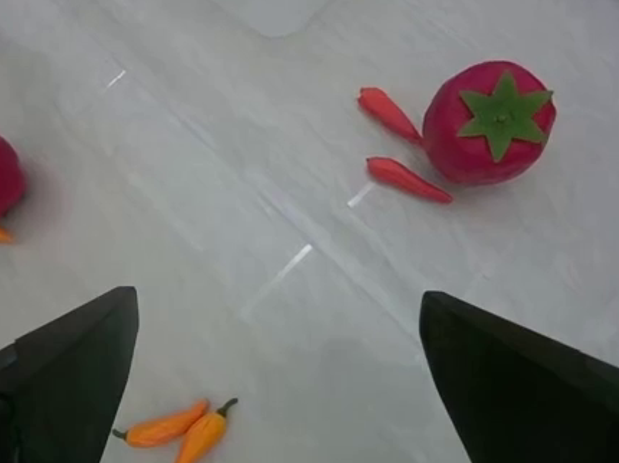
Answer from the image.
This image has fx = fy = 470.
Operator: Going 19 inches along the direction the fingers point: short of the red pepper at pixel (386, 167) still? Return JSON.
Robot: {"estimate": false}
Operator: Please tell me how far I should go up or down in the end effector's frame to center on the slender orange-red pepper at pixel (159, 430). In inches, please. Return JSON. Positive means up.
Robot: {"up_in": -6.2}
Operator: Teleop check — nudging the hand 4 inches forward, would it still be short of the slender orange-red pepper at pixel (159, 430)? Return JSON.
Robot: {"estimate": true}
Operator: lateral offset of the red pepper at pixel (386, 167) from the end effector's fingertips. In inches, please. Return JSON. Count right as positive.
Robot: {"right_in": 3.2}
